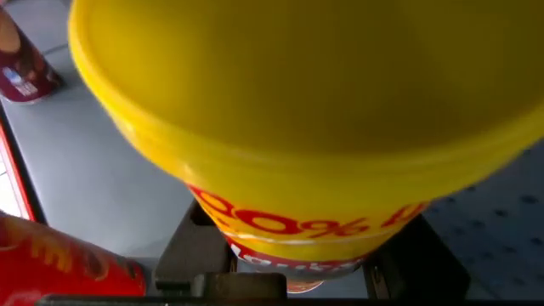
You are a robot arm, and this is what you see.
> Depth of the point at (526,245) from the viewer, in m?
0.207
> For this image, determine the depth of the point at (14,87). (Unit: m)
0.343
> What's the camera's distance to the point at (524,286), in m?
0.226
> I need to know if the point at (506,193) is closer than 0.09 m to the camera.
no
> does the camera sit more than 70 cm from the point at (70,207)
no
